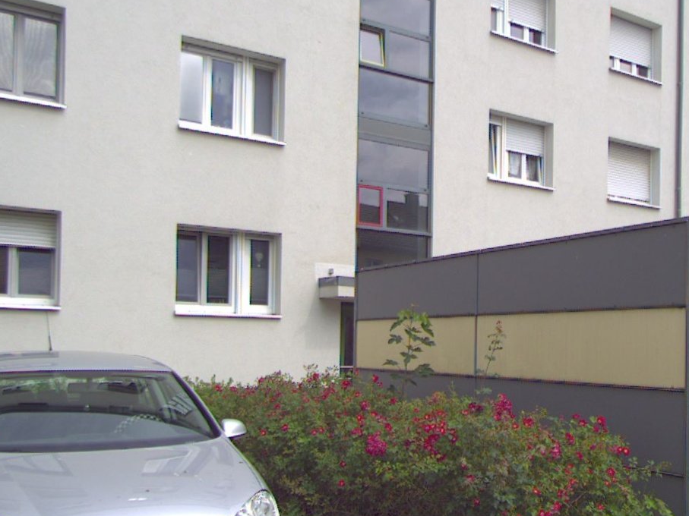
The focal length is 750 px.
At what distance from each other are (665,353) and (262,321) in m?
8.21

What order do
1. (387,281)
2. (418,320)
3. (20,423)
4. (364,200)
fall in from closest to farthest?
(20,423), (418,320), (387,281), (364,200)

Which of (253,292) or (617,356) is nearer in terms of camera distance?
(617,356)

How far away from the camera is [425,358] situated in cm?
734

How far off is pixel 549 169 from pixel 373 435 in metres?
11.9

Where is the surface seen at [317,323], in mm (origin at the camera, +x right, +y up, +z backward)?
(-432, -1088, -12771)

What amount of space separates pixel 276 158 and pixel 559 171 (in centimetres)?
646

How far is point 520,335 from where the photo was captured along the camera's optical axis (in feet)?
20.2

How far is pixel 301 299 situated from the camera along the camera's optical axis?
41.5 feet

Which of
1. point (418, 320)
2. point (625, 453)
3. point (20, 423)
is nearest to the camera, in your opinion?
point (625, 453)

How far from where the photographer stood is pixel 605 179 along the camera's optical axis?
1686 centimetres

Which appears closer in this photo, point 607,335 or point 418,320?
point 607,335

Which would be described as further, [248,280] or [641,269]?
[248,280]

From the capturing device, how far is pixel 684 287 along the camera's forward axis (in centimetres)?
479

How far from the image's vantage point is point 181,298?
1198cm

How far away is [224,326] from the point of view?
12.0m

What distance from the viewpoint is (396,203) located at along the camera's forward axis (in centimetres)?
1569

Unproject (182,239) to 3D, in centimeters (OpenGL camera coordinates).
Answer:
(-308, 31, -1469)

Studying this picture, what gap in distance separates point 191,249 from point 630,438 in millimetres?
8501

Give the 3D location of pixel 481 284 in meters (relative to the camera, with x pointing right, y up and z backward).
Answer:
(1.24, -0.23, -6.66)

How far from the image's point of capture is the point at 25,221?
36.0 feet

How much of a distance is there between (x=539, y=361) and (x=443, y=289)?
4.67 ft

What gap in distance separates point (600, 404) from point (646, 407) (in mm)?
418
